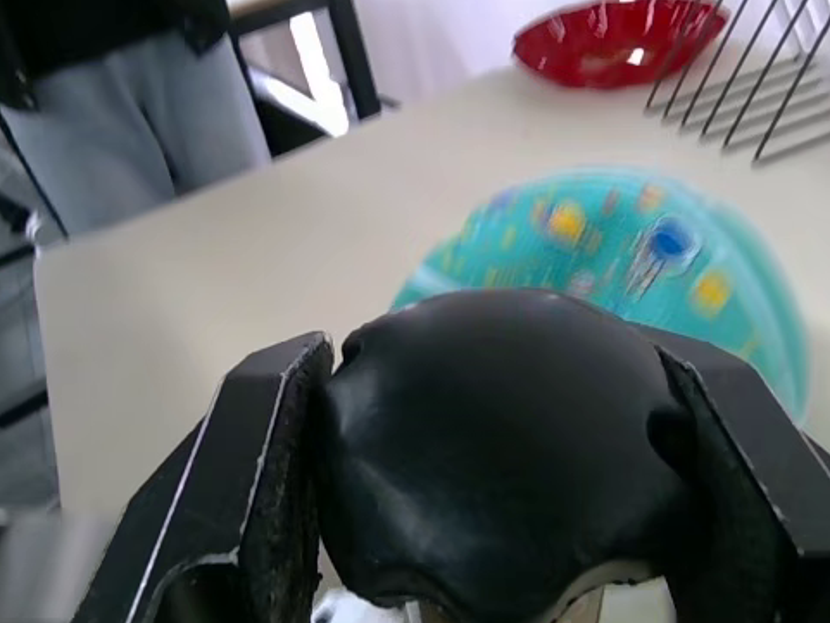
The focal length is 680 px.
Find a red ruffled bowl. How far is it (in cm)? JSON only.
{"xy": [587, 45], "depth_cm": 84.3}
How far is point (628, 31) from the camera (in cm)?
82.4
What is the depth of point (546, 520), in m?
0.06
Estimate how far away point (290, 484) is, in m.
0.07
